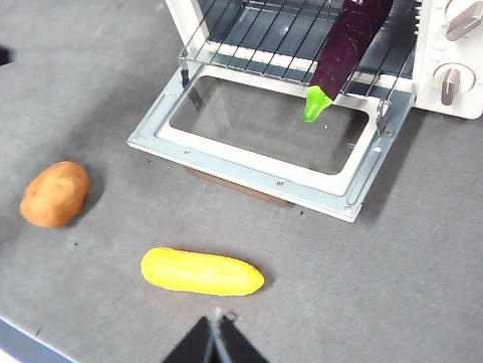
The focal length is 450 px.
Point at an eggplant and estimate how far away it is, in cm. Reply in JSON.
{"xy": [348, 45], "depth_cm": 43.9}
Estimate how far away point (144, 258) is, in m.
0.49
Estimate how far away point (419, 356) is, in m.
0.41
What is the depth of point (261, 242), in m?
0.50
